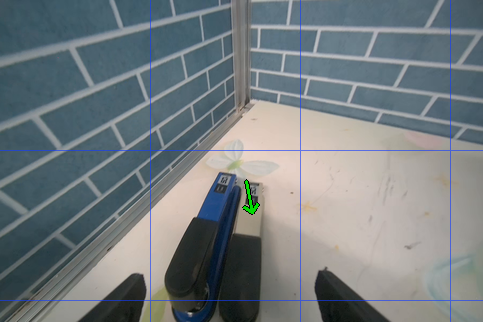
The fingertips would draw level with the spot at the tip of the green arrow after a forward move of 8.6cm.
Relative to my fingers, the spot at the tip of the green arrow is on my right.
